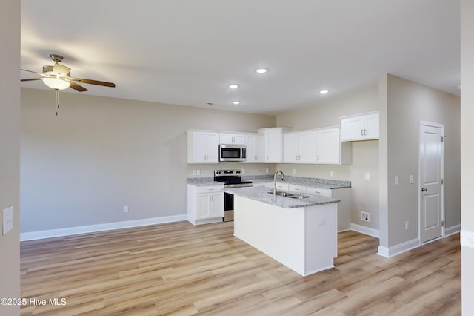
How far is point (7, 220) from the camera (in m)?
1.222
